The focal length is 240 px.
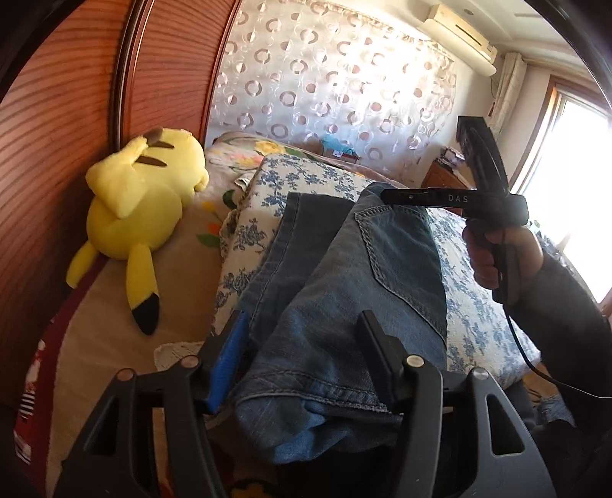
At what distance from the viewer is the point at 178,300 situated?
0.41 metres

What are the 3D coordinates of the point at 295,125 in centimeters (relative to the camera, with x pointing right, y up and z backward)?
(-7.8, 115.7, -188.4)

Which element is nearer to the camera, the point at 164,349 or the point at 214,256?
the point at 164,349

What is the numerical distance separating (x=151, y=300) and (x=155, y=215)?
0.574 ft

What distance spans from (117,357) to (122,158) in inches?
15.66

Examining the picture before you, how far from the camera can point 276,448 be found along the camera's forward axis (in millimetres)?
71

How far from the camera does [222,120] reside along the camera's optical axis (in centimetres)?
181.1

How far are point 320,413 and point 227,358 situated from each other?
0.05 m

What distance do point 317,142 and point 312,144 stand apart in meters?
0.05

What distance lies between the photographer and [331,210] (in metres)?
0.26

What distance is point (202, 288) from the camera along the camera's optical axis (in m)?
0.45

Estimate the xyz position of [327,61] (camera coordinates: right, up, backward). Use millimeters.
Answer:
(195, 1633, -1493)

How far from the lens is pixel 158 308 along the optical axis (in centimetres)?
36.5

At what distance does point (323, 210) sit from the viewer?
262mm

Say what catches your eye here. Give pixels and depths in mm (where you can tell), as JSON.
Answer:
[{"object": "ring-patterned curtain", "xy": [325, 77]}, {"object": "blue jeans", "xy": [344, 287], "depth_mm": 137}, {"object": "yellow plush toy", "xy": [141, 207], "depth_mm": 371}, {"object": "blue-flowered quilt", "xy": [306, 179], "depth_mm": 411}, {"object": "bright window", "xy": [574, 172]}, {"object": "slatted wooden doors", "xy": [57, 153]}]

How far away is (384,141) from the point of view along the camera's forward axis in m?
1.97

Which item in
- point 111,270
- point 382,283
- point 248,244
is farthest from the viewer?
point 111,270

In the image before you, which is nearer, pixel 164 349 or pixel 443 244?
pixel 164 349
